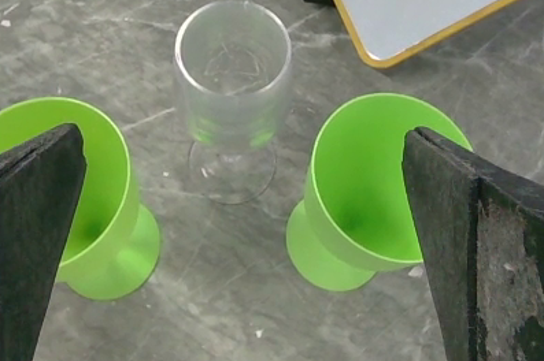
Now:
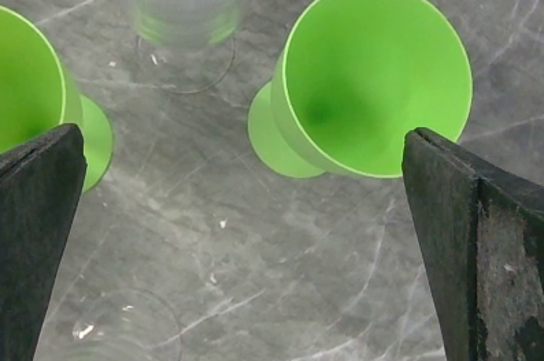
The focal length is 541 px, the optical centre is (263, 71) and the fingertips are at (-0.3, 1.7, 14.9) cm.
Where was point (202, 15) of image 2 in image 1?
[245, 117]
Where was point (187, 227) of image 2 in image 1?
[223, 335]
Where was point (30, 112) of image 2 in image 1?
[92, 208]
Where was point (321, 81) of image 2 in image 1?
[351, 190]
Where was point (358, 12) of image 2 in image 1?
[380, 121]
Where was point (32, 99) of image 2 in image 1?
[96, 193]
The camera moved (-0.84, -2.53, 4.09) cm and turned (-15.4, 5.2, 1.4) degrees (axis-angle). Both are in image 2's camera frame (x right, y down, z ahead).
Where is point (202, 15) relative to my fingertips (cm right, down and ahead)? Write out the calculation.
Same point in image 1: (245, 117)
Lens distortion: small
Corrected for the turn = (245, 117) rotated by (15.4, -5.2, -1.4) degrees = (194, -29)
Parallax in y = -29 - 15 = -44 px
Pixels from centre = -29 - 71 = -100 px
Depth = (focal length × move down - pixels from centre × move ahead) / parallax = (541 × (-2.53) - (-100) × 4.09) / (-44) = (-1368.73 - (-409)) / (-44) = -959.73 / (-44) = 21.8 cm
Right of the camera = (x - centre x) × depth / focal length = (202 - 263) × 21.8 / 541 = -2.5 cm
Down from the camera = (y - centre y) × depth / focal length = (15 - 71) × 21.8 / 541 = -2.3 cm
From the fingertips = (right, down, depth) - fingertips = (-2.5, -2.3, 21.8) - (-0.3, 1.7, 14.9) = (-2.2, -4.0, 6.9) cm
If I closed now, would that point be between the fingertips? no
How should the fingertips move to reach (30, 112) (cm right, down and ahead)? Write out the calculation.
Same point in image 1: (92, 208)
Lens distortion: small
Corrected for the turn = (92, 208) rotated by (15.4, -5.2, -1.4) degrees = (44, 66)
Parallax in y = 66 - 112 = -46 px
Pixels from centre = 66 - 71 = -5 px
Depth = (focal length × move down - pixels from centre × move ahead) / parallax = (541 × (-2.53) - (-5) × 4.09) / (-46) = (-1368.73 - (-20.45)) / (-46) = -1348.28 / (-46) = 29.3 cm
Right of the camera = (x - centre x) × depth / focal length = (30 - 263) × 29.3 / 541 = -12.6 cm
Down from the camera = (y - centre y) × depth / focal length = (112 - 71) × 29.3 / 541 = 2.2 cm
From the fingertips = (right, down, depth) - fingertips = (-12.6, 2.2, 29.3) - (-0.3, 1.7, 14.9) = (-12.3, 0.5, 14.4) cm
If I closed now, would that point be between the fingertips? no
